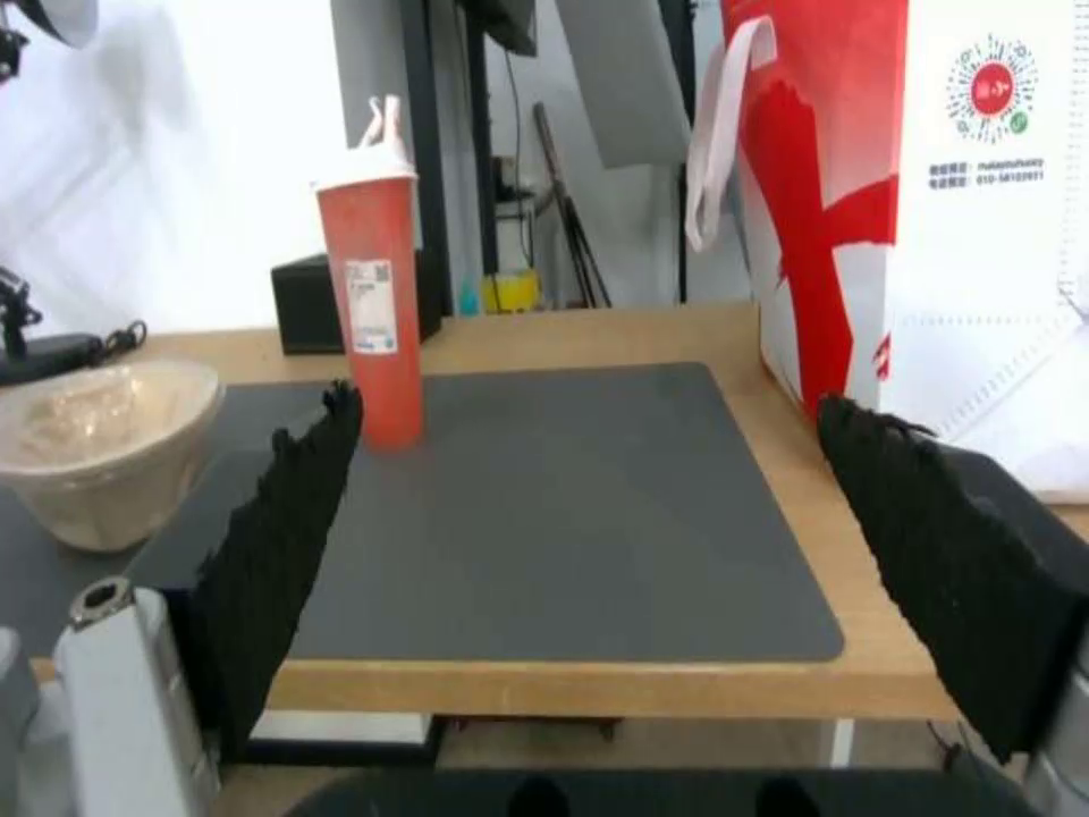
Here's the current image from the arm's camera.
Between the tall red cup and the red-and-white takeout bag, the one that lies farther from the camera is the tall red cup.
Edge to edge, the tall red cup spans 67 millimeters.
